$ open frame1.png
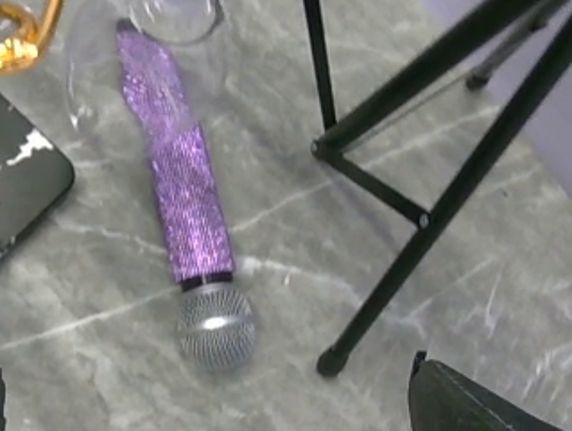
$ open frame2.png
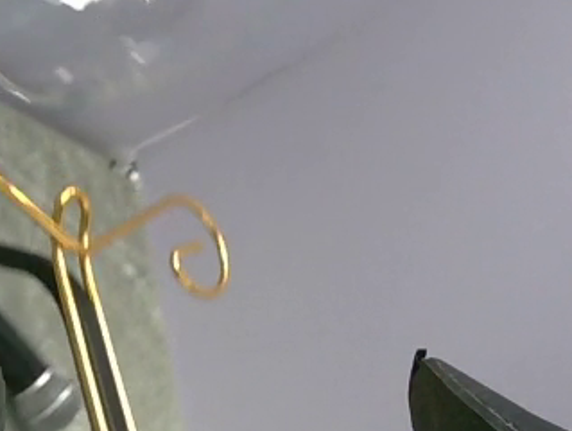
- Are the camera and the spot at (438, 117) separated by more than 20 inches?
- Yes.
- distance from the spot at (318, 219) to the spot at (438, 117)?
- 6.1 inches.
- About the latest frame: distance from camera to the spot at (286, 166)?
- 30.8 inches.
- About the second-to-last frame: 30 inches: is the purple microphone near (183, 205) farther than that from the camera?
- No.
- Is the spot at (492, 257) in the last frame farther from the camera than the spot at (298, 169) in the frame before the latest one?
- Yes.
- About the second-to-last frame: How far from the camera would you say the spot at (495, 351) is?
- 22.3 inches.
